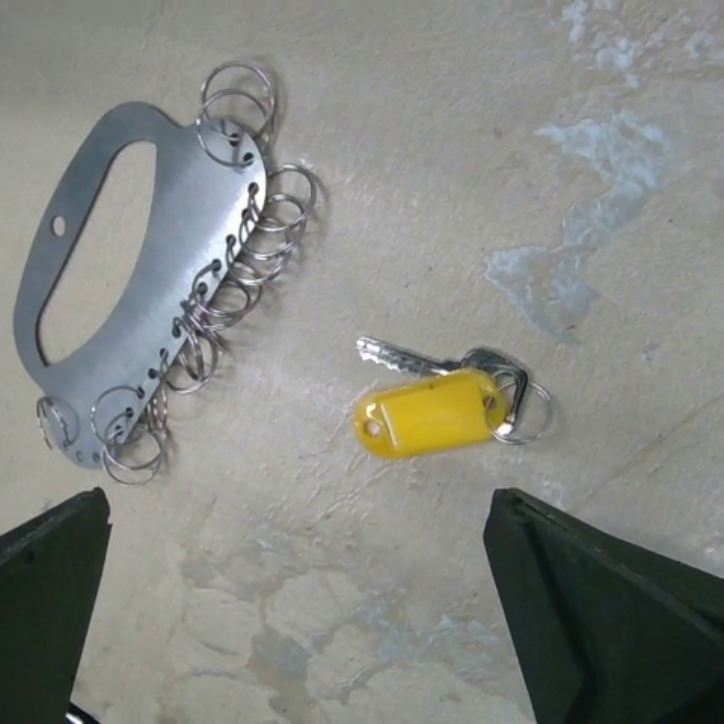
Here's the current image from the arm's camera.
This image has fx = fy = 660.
Measured along its longest side, the yellow key is about two inches.
